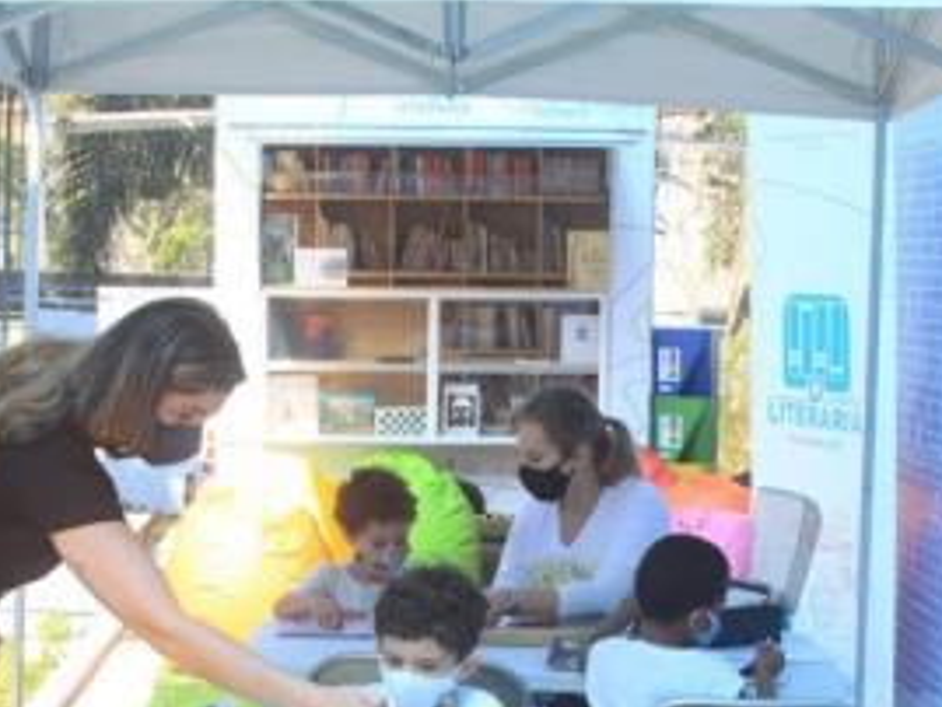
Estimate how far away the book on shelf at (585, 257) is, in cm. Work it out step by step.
Edge pixels: (587, 229), (587, 292)
Real size ≈ 32.0 cm
Apparent size = 292 - 229 = 63 px
Focal length ≈ 2010 px
Distance = focal length * real size / apparent size = 2010 * 32.0 / 63 = 1021.0 cm
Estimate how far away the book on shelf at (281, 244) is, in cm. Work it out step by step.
Edge pixels: (279, 212), (279, 285)
Real size ≈ 37.4 cm
Apparent size = 285 - 212 = 73 px
Distance = focal length * real size / apparent size = 2010 * 37.4 / 73 = 1029.8 cm
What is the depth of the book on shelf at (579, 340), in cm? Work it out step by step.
Edge pixels: (579, 313), (579, 367)
Real size ≈ 27.8 cm
Apparent size = 367 - 313 = 54 px
Distance = focal length * real size / apparent size = 2010 * 27.8 / 54 = 1034.8 cm
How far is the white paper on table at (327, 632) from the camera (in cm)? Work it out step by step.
Edge pixels: (273, 630), (372, 627)
Real size ≈ 24.9 cm
Apparent size = sqrt((372 - 273)^2 + (630 - 627)^2) = 99 px
Distance = focal length * real size / apparent size = 2010 * 24.9 / 99 = 505.5 cm
